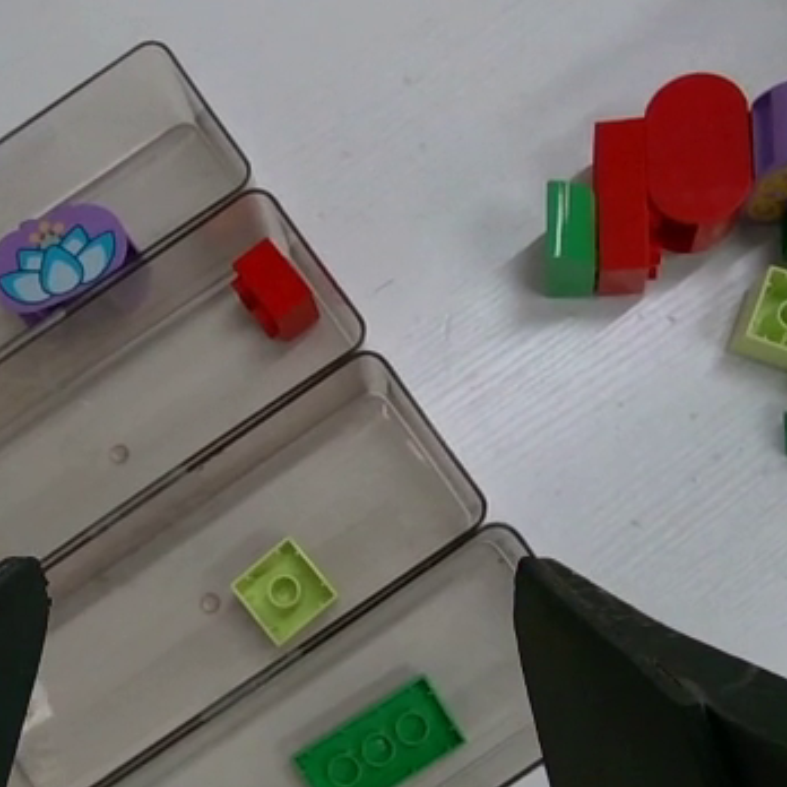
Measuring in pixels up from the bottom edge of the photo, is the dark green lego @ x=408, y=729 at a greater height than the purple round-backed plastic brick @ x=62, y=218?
No.
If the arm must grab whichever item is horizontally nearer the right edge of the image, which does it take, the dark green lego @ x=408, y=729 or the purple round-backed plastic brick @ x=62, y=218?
The dark green lego.
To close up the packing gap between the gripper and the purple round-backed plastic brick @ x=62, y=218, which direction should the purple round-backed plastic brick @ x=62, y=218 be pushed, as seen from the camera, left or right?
Right.
